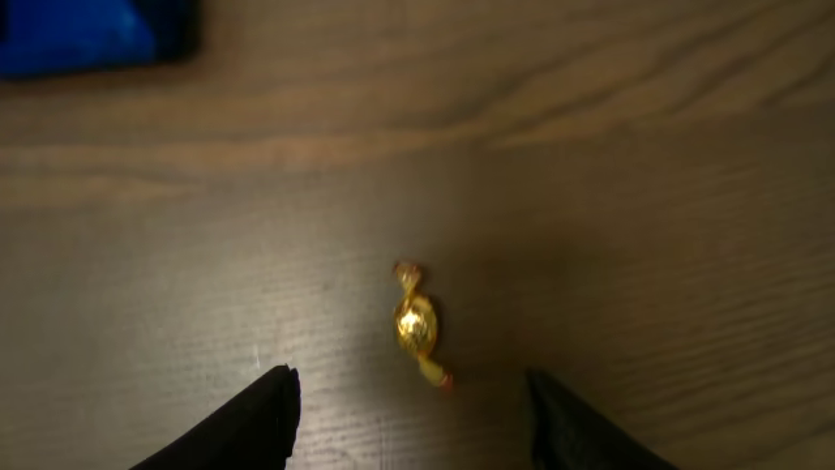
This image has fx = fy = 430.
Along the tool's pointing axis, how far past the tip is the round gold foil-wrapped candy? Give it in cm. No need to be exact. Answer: 7 cm
